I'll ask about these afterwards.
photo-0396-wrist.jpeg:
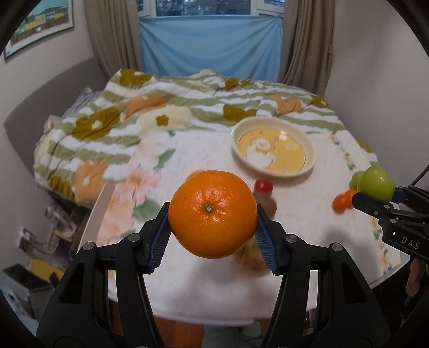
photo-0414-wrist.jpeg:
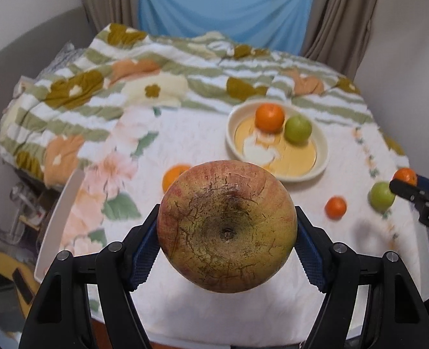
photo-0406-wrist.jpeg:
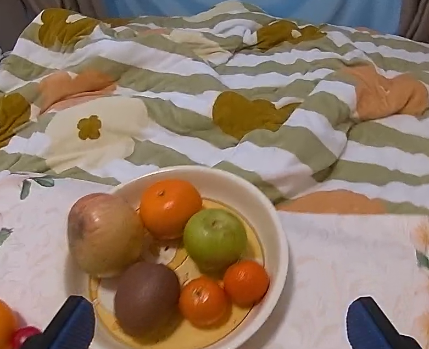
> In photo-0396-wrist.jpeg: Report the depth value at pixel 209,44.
1195 mm
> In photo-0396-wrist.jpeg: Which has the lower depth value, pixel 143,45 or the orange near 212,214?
the orange near 212,214
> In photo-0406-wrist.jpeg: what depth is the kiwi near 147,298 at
231 mm
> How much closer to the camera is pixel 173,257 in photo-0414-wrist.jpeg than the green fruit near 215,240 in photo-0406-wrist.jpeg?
170 mm
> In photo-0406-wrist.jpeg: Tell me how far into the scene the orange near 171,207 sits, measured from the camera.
288 mm
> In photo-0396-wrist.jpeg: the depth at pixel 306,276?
47 mm
